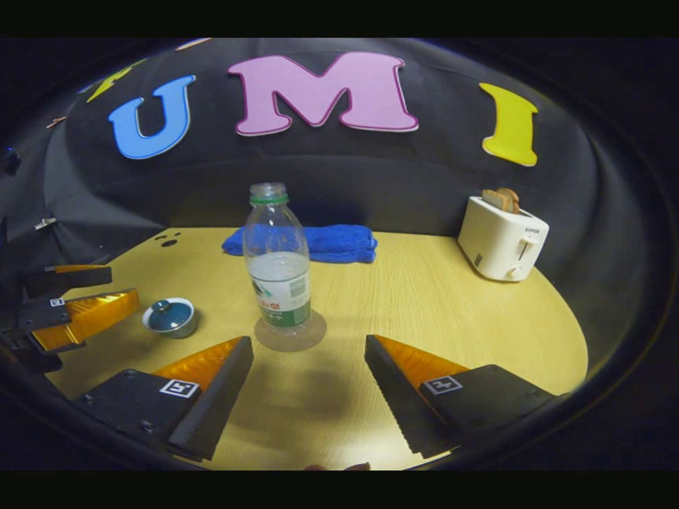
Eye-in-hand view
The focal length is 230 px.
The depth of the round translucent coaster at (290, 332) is 26cm.
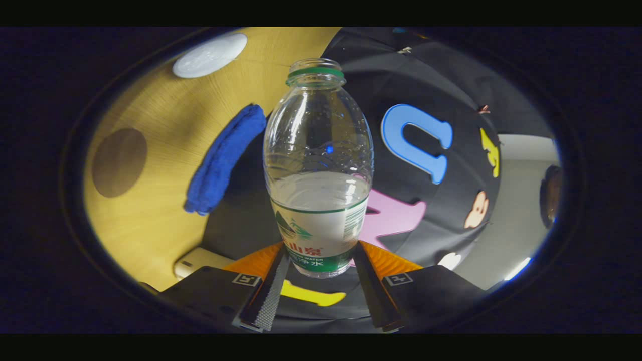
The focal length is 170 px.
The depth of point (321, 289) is 51cm.
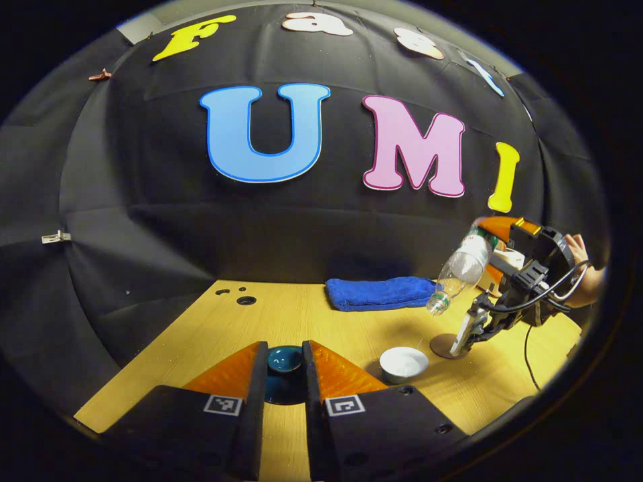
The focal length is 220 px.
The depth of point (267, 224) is 55cm.
